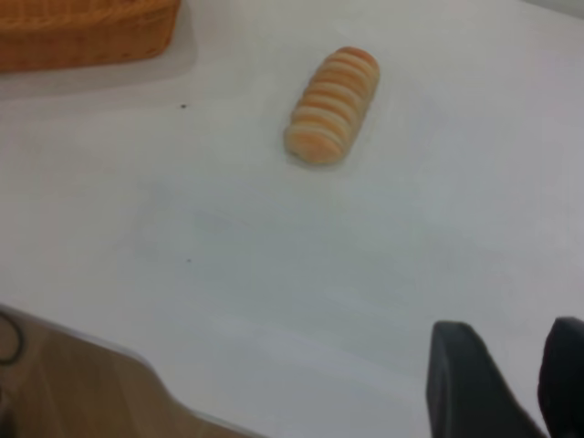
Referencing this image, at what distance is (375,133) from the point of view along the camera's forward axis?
21.84 inches

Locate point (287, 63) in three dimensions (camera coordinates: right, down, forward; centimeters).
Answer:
(0.1, -17.1, 59.3)

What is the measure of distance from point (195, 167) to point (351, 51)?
19.9 centimetres

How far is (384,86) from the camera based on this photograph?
59.0cm

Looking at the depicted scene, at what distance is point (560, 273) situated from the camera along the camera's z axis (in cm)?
49.3

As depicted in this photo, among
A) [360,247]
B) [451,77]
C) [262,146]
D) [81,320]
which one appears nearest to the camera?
[81,320]

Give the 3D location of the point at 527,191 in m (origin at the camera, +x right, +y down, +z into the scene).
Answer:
(0.230, -0.031, 0.536)

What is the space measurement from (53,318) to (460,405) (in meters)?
0.399

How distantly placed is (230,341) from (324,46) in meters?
0.350

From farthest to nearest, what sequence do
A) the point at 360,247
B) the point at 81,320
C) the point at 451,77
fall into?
the point at 451,77 → the point at 360,247 → the point at 81,320

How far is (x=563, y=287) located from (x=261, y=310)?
0.263 meters

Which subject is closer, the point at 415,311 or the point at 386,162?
the point at 415,311

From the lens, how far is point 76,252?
0.458 meters

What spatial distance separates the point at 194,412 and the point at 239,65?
353mm

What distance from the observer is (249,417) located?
1.328 ft

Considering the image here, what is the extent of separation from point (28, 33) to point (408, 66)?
37.6cm

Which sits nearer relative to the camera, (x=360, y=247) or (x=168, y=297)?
(x=168, y=297)

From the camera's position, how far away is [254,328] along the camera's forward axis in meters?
0.439

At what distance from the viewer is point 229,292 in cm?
45.3

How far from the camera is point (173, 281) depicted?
1.485ft

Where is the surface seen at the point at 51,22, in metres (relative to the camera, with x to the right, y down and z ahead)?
(-0.199, -0.170, 0.473)

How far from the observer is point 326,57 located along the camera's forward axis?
1.859 feet

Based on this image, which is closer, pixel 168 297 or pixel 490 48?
pixel 168 297
